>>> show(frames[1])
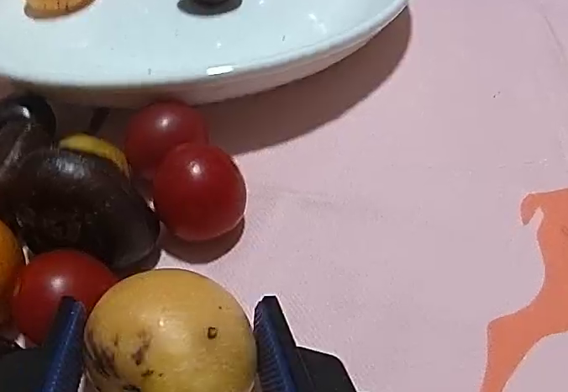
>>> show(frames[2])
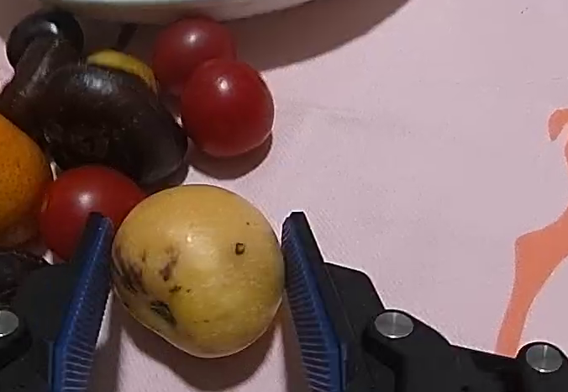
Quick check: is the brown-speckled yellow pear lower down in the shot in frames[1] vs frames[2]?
Yes.

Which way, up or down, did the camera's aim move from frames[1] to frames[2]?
Down.

